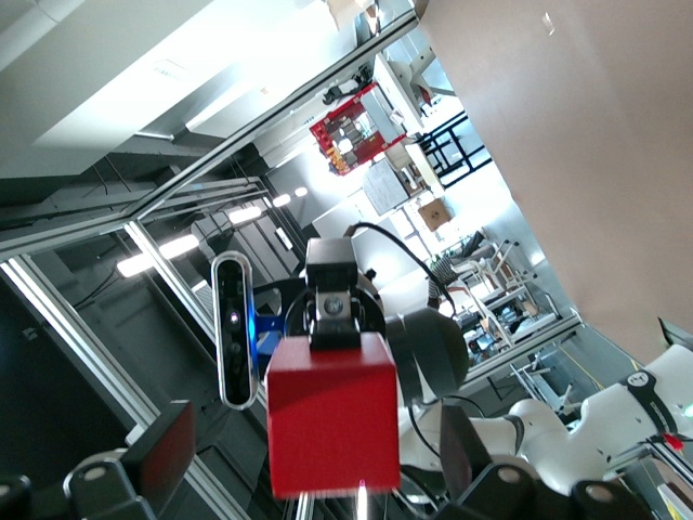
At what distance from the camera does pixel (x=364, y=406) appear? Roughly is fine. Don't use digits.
fourteen centimetres
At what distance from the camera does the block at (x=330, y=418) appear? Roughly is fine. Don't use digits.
fourteen centimetres
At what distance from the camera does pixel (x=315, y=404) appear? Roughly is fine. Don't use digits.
fourteen centimetres
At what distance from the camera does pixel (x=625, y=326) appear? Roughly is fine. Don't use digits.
one hundred ten centimetres
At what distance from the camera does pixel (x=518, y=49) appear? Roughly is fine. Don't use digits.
seventy-nine centimetres
